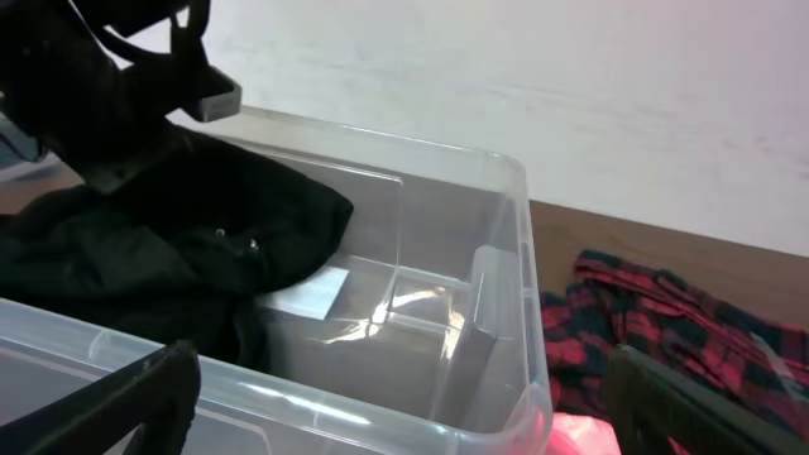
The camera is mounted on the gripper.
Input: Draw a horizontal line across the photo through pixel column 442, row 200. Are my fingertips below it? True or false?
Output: True
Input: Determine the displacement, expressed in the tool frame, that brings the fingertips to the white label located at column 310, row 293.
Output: Left 3.1in, then down 5.0in, then forward 8.7in
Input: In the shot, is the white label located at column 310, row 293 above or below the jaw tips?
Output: Above
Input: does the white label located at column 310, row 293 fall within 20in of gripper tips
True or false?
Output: True
